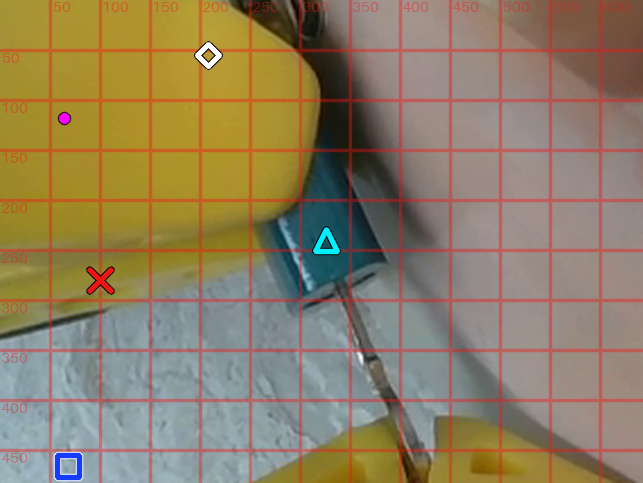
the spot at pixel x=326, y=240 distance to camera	84 mm
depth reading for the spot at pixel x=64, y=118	68 mm
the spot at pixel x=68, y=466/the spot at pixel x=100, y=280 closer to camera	the spot at pixel x=100, y=280
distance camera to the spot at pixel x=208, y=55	75 mm
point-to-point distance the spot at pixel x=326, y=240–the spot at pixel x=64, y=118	27 mm
